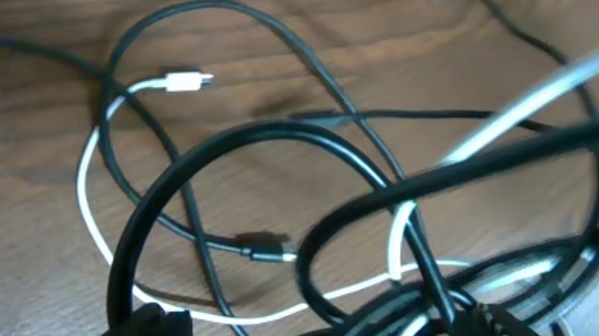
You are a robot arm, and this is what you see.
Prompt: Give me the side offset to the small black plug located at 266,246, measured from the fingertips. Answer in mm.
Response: left 30

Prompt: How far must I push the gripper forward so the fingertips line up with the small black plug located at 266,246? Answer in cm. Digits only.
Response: 15.1

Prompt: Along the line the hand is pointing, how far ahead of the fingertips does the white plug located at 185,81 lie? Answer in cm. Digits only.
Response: 18.4

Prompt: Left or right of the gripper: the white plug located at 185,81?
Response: left

